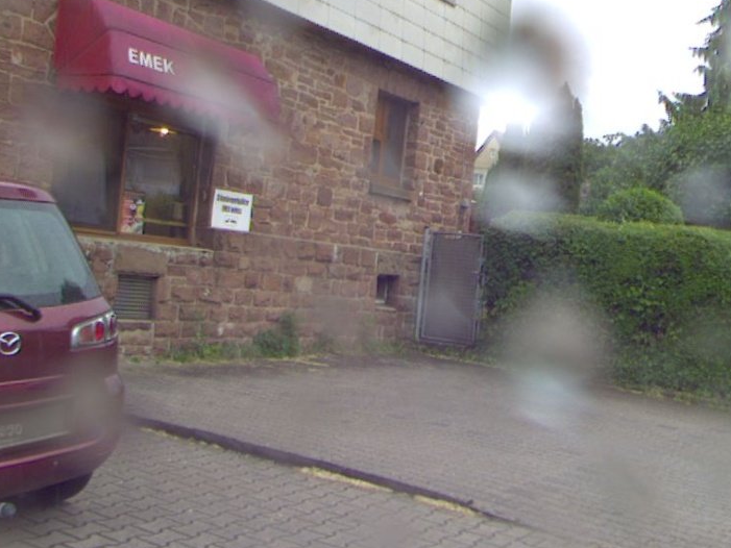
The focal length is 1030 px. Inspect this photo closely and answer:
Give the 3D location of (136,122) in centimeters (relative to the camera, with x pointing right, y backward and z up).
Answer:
(-228, -1060, 147)

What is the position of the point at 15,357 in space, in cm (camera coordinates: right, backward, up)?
(-135, -414, -32)

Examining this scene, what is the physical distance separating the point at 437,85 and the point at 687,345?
5213 millimetres

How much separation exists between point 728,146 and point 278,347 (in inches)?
411

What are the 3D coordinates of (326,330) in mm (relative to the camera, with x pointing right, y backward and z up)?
(-456, -12983, -690)

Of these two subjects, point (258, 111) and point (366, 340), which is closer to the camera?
point (258, 111)

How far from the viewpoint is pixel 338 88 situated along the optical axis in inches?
512

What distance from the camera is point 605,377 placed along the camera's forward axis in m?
13.0

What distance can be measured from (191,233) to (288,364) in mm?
1760

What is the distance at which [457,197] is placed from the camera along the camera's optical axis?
620 inches

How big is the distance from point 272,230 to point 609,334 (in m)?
4.48

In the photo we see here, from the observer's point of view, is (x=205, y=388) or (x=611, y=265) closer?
(x=205, y=388)

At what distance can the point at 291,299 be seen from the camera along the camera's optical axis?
12.4 m

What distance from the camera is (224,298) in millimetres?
11434

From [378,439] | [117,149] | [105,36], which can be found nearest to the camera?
[378,439]

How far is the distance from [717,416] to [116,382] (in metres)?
8.68

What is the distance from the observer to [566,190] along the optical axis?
39654mm

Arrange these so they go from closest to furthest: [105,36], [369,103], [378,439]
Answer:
[378,439] → [105,36] → [369,103]

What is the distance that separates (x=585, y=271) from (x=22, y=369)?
1006 centimetres

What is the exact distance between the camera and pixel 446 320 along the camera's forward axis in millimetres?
14498

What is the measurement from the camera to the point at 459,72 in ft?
49.1

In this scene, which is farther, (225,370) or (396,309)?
(396,309)

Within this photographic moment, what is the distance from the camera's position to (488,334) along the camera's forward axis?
14.1 m
